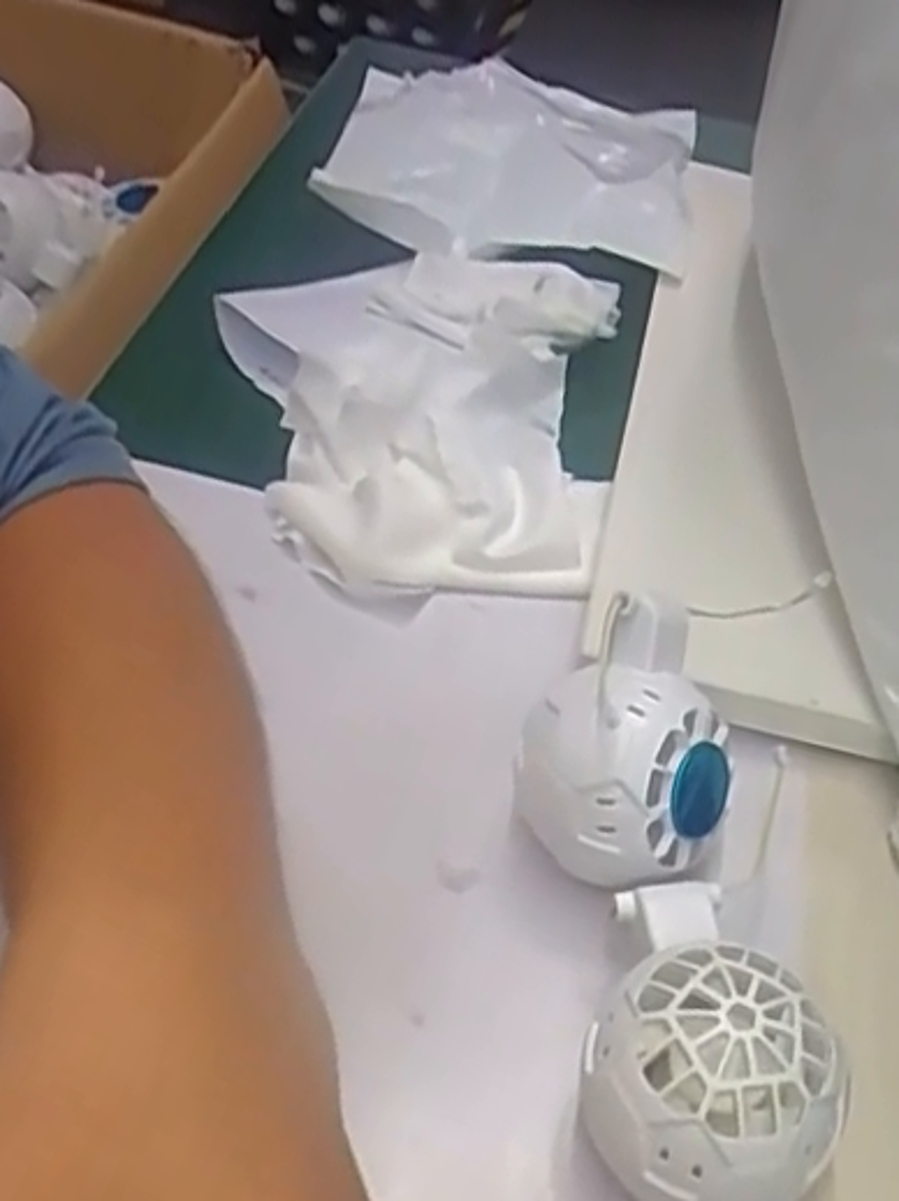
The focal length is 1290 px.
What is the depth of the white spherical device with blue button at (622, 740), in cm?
37.3
